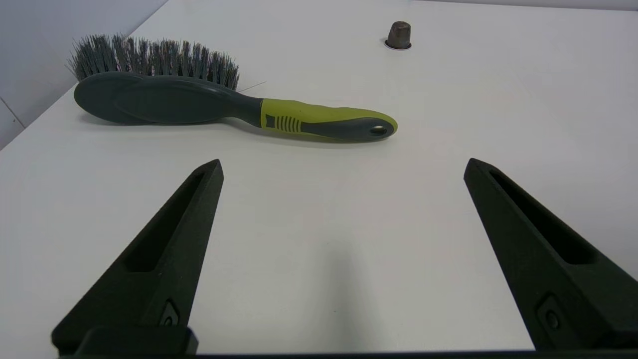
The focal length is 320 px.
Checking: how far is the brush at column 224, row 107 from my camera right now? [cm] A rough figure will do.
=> I'd estimate 27cm.
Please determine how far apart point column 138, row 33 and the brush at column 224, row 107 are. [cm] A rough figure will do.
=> That's roughly 28cm.
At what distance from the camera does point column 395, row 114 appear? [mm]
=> Looks like 319mm.
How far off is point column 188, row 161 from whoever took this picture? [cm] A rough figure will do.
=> It's roughly 26cm from the lens.
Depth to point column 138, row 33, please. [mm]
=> Somewhere near 441mm.
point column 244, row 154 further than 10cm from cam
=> Yes.
